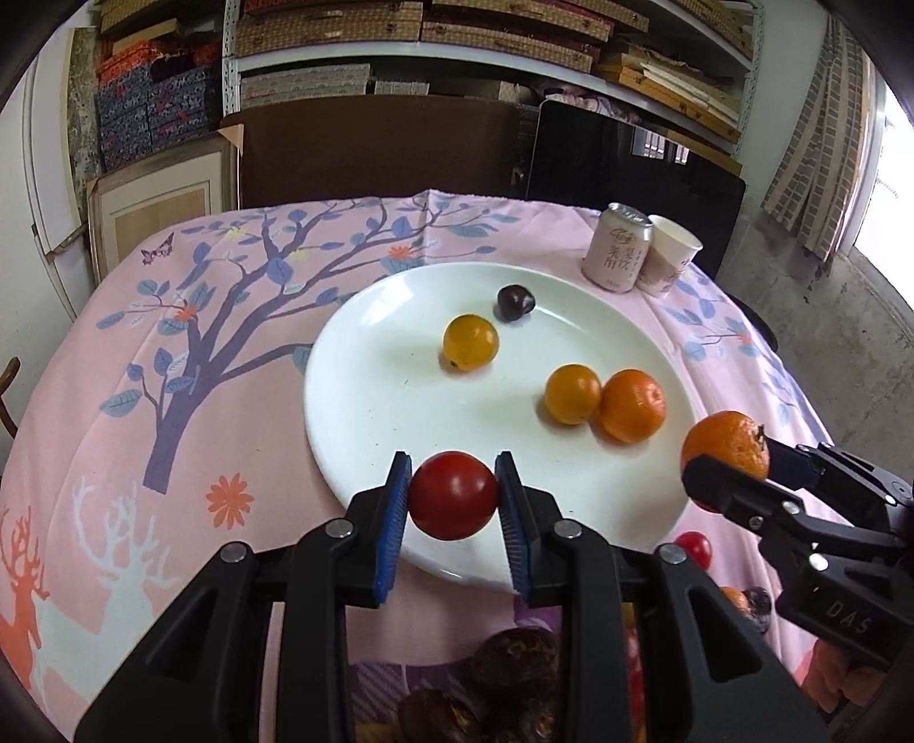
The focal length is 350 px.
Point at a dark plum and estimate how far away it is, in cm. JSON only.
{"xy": [516, 302], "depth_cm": 27.3}
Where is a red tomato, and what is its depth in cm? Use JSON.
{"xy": [453, 494], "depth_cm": 10.4}
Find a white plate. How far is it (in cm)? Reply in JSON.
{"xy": [366, 400], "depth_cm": 21.2}
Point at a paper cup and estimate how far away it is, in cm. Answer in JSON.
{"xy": [670, 254], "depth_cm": 32.2}
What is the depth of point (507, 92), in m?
0.82
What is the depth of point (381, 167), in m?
0.88
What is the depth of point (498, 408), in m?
0.23
